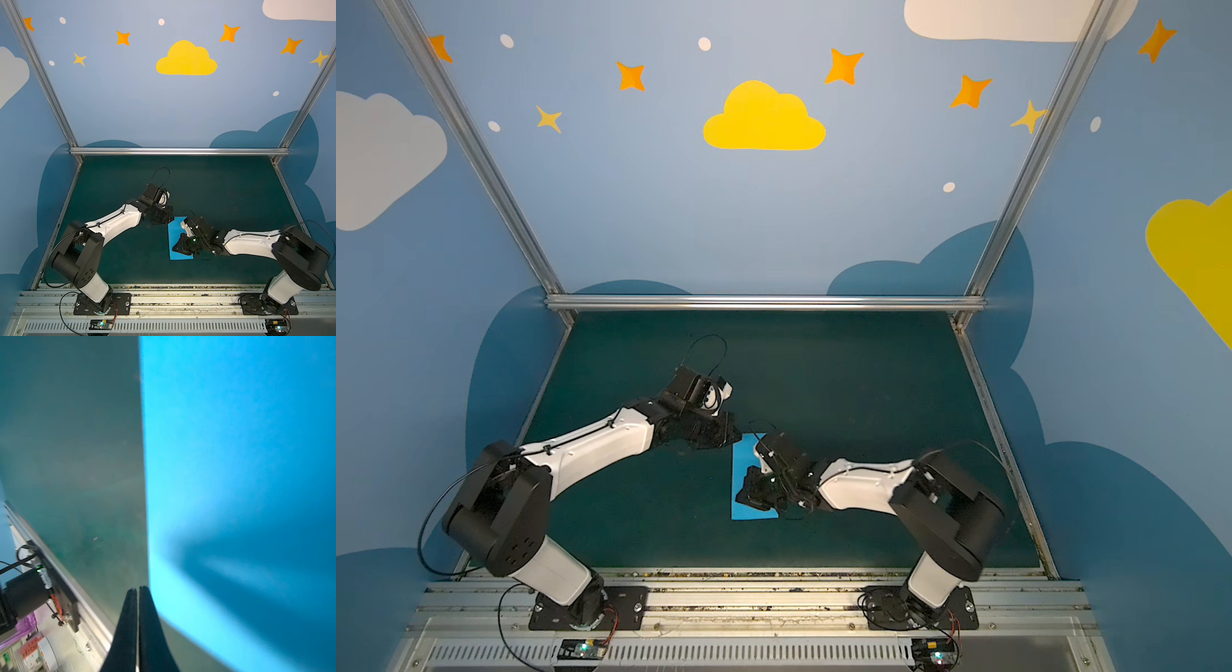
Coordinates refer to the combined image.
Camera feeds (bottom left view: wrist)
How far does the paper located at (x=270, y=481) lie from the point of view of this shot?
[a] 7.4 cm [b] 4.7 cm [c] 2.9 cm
a
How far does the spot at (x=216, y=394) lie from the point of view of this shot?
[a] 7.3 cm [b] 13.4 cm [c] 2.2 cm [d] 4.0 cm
a
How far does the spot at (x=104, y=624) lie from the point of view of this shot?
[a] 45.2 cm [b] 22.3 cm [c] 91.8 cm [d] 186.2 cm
b
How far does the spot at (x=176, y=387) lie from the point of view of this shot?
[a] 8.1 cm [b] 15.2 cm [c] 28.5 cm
a
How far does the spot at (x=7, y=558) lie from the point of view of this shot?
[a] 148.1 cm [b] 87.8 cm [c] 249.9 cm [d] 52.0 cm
d
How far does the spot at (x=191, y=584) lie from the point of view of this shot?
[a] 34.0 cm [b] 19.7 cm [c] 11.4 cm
c
